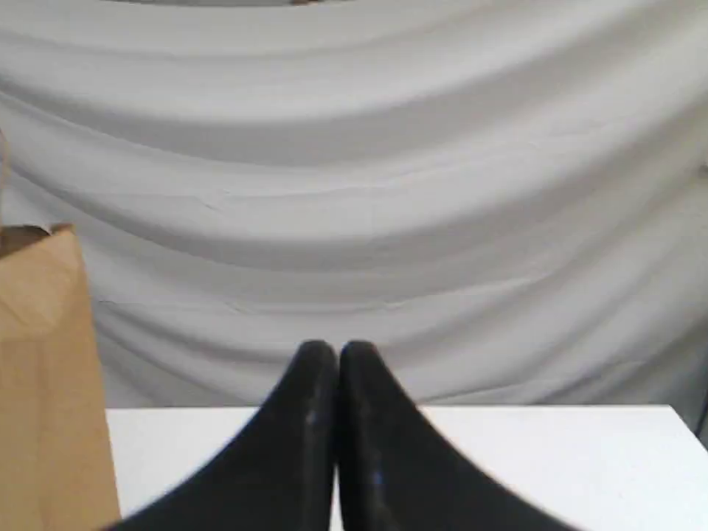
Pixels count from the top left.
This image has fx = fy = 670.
How far away does point x=415, y=290 sit from the point where this was shot (centimetres)? Answer: 119.9
Give me the depth of point x=261, y=216. In centimetres, please. Answer: 118.0
Estimate the camera's range to point x=683, y=265. In centimetres, please. Answer: 115.6
Q: distance between point x=560, y=40 and point x=358, y=221 (centimetres)? Answer: 43.1
